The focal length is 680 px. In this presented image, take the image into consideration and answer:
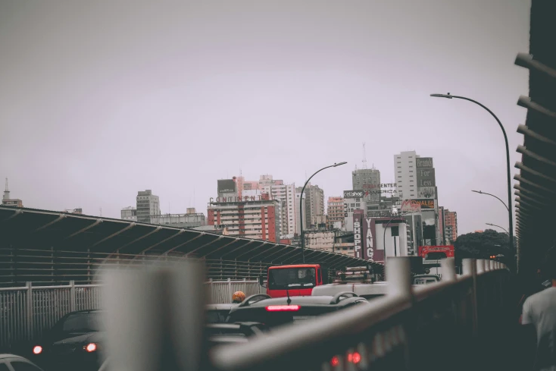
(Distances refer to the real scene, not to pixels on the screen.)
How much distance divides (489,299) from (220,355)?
13.1 meters

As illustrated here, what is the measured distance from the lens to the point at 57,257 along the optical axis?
19625mm

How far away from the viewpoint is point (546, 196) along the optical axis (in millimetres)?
18861

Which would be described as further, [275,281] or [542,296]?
[275,281]

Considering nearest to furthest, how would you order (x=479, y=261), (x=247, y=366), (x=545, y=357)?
(x=247, y=366), (x=545, y=357), (x=479, y=261)

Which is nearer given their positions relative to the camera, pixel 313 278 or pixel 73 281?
pixel 73 281

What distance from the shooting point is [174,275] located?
1.21 metres

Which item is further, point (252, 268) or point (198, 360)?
point (252, 268)

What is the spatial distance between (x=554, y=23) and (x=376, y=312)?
6240mm

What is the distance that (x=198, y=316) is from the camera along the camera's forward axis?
127cm

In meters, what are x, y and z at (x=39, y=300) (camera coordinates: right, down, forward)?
(-6.27, 3.03, 17.94)

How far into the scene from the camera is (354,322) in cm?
276

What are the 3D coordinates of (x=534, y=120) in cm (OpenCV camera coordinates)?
(446, -113, 1176)

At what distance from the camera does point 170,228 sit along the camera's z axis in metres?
23.6

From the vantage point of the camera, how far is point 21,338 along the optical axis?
1677 cm

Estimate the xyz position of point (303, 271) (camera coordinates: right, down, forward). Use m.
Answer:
(0.95, 3.24, 25.51)

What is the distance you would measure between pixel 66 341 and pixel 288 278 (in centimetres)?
1337

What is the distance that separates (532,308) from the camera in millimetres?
6278

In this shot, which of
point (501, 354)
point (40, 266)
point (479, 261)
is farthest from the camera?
point (40, 266)

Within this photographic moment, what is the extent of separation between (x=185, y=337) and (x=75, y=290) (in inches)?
761

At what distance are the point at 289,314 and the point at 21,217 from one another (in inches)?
476

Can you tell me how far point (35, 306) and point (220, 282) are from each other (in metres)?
11.3

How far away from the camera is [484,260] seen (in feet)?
45.3
